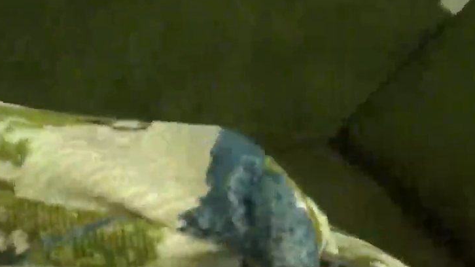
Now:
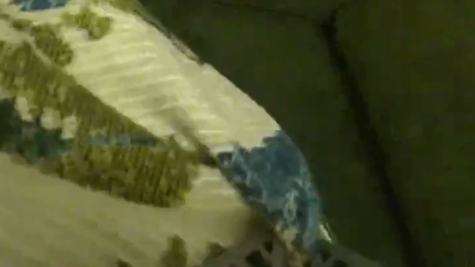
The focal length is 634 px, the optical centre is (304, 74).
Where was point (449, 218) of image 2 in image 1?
out of view
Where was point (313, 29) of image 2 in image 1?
[329, 145]
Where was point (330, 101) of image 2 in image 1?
[379, 204]
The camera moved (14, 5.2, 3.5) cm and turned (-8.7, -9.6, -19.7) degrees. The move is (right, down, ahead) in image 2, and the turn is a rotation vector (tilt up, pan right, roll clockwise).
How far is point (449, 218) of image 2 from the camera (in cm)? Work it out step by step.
Match in image 1: out of view, so can't triangulate
Estimated depth ≈ 54.0 cm
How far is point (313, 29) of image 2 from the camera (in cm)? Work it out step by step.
Match in image 1: (329, 145)
Lens distortion: small
Without the rotation = (329, 145) rotated by (8.7, 9.6, 19.7) degrees = (425, 73)
Disparity in x = 425 − 313 = 112 px
Pixels from centre = 425 − 304 = 121 px
Depth = (focal length × move right − pixels from centre × move ahead) ÷ disparity = (634 × 14 − 121 × 3.5) ÷ 112 = (8876 − 423.5) ÷ 112 = 8452.5 ÷ 112 = 75.5 cm
